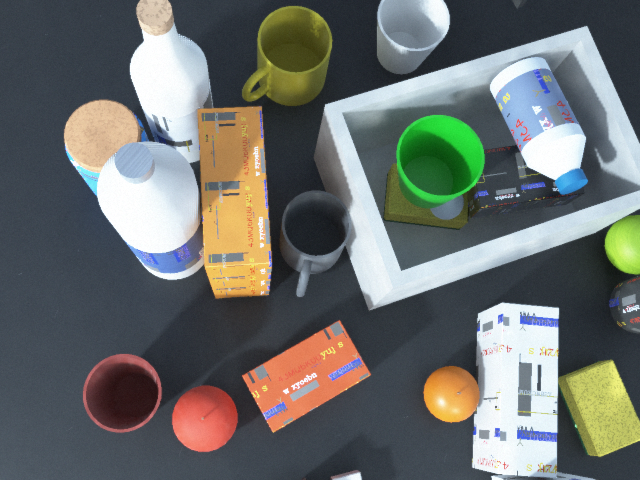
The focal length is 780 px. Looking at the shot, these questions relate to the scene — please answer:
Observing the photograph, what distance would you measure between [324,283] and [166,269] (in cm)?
19.1

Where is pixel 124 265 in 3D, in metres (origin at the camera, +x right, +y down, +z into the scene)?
(-0.229, 0.030, 0.920)

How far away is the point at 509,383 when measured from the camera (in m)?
0.83

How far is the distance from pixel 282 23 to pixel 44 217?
0.36 m

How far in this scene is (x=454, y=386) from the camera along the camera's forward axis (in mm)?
863

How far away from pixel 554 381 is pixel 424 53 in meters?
0.40

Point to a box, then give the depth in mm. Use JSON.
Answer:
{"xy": [234, 201], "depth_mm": 739}

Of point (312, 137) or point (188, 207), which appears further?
point (312, 137)

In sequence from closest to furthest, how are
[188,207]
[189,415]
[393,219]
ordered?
[188,207] → [189,415] → [393,219]

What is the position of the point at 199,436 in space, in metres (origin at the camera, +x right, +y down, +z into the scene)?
(-0.127, 0.207, 0.826)

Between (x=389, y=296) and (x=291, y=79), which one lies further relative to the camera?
(x=291, y=79)

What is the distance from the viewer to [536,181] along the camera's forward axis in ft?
2.81

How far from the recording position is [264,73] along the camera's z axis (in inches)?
35.46

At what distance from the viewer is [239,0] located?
1.00 m

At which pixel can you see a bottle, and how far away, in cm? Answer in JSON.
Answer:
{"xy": [170, 79], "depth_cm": 74.6}

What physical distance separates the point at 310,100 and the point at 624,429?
535mm

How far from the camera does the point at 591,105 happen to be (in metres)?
0.86

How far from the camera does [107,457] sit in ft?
2.86

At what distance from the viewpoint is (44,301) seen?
2.965ft
